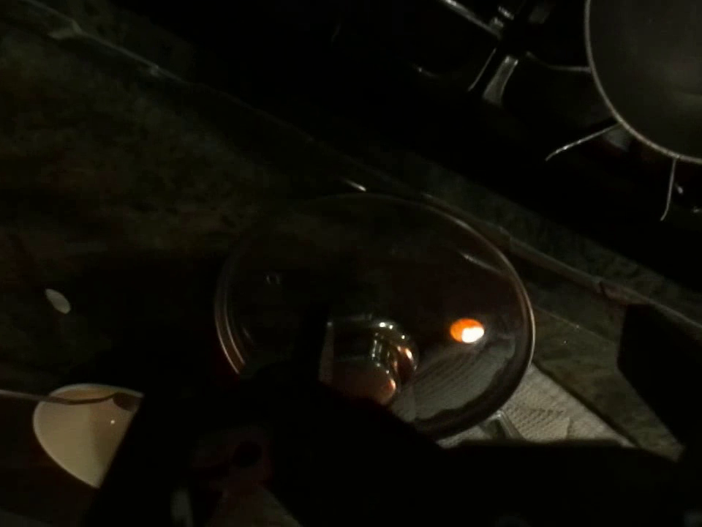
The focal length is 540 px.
Pixel 480,69 is more remote from the camera than the lid at 412,255 by 0.08 m.
The estimated depth of the white-lined bowl at 76,443 from the camera is 0.36 m.
A straight line from the lid at 412,255 to pixel 219,273 would be 0.12 m long.
The z-distance from the camera to pixel 529,50 is 0.36 m.
Taking depth into account, the white-lined bowl at 76,443 and pixel 86,470 are 0.02 m apart.
Pixel 421,390 is at a depth of 0.35 m.
The distance between the camera and pixel 219,273 comes out to 0.33 m.
A straight line from pixel 581,430 to pixel 421,390 would be 0.11 m long.
